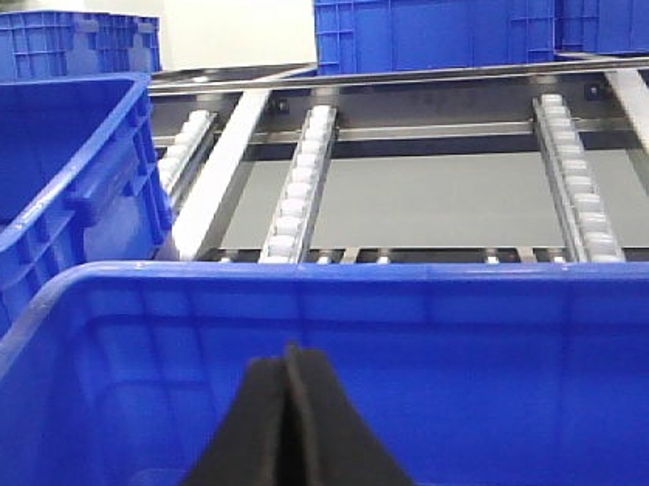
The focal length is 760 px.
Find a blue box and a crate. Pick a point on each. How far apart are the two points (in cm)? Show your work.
Blue box: at (491, 19), depth ≈ 120.1 cm
Crate: at (37, 44), depth ≈ 136.9 cm
Gap in the image plane ≈ 77.0 cm
Depth gap = 136.9 − 120.1 = 16.8 cm
Total distance = √(gap in the image plane² + depth gap²) = √(77.0² + 16.8²) = 78.8 cm
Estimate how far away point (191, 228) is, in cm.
72.1
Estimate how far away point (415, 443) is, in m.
0.446
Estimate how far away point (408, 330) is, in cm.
40.6
